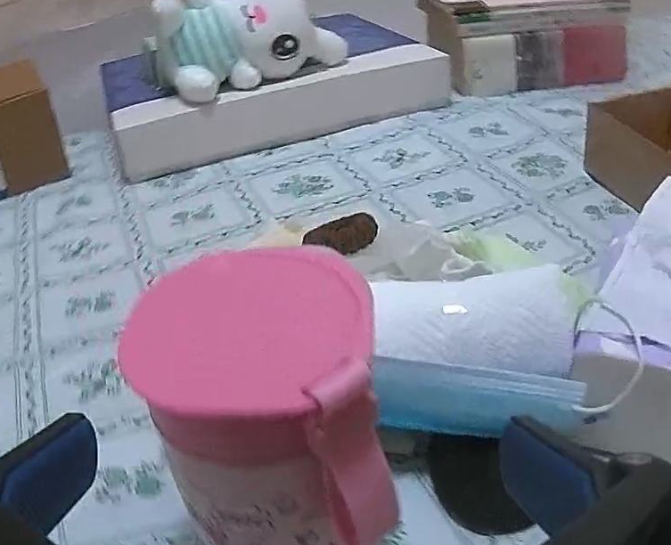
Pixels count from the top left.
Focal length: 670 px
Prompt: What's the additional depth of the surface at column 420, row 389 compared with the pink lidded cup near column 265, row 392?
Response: Close to 0.100 meters.

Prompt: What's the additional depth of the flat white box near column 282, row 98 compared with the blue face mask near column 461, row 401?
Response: Close to 0.342 meters.

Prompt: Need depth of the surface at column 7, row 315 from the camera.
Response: About 0.460 meters from the camera.

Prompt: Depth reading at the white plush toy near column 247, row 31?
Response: Approximately 0.618 meters.

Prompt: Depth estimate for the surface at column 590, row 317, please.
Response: That's 0.314 meters.

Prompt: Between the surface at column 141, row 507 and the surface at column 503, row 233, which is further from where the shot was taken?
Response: That's the surface at column 503, row 233.

